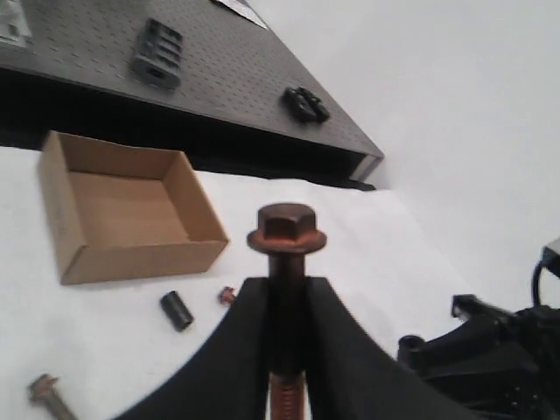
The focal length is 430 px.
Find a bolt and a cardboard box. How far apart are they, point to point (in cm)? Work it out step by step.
Bolt: at (44, 393), depth ≈ 28.7 cm
Cardboard box: at (131, 214), depth ≈ 47.0 cm
Gap across the image ≈ 10.8 cm
Depth gap = 47.0 - 28.7 = 18.3 cm
Straight-line distance = √(gap across the image² + depth gap²) = √(10.8² + 18.3²) = 21.2 cm
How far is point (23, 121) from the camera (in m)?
0.497
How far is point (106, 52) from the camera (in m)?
0.593
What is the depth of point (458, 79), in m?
0.880
